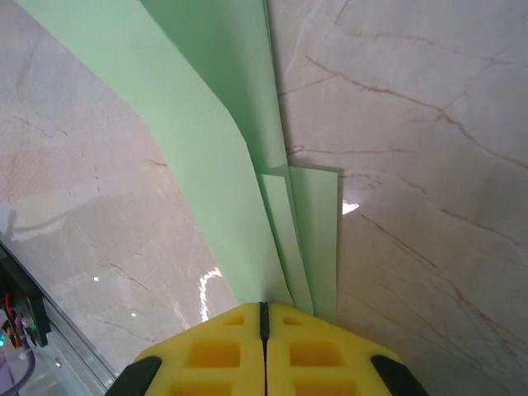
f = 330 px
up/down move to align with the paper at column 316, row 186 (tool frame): Up by 4.4 cm.
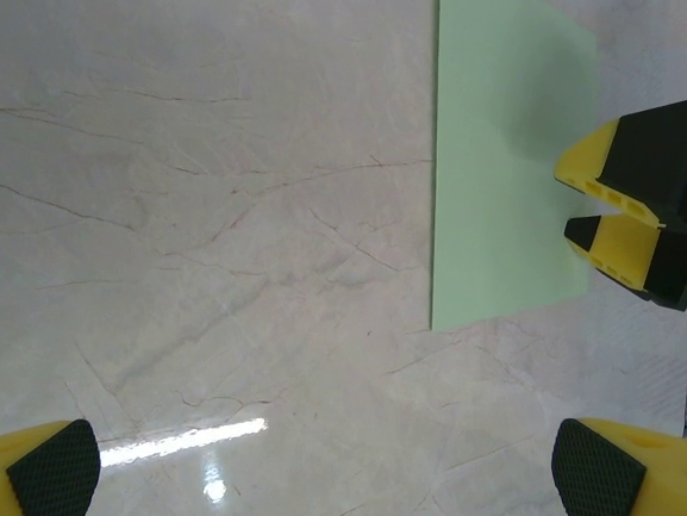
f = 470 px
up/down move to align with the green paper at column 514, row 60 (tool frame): Up by 6.2 cm.
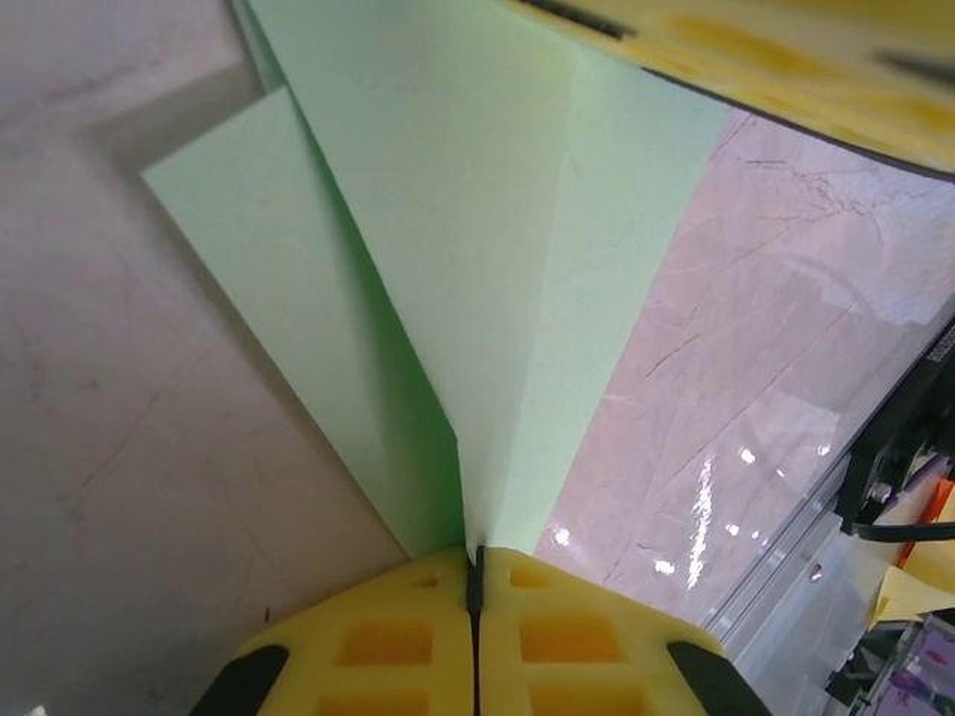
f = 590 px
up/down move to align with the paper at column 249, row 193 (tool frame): Up by 6.3 cm.
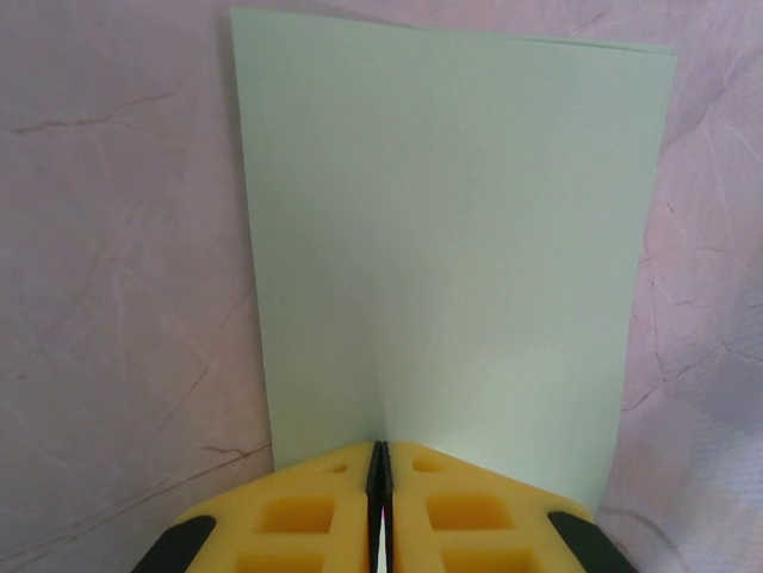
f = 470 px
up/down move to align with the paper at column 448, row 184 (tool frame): Up by 5.3 cm.
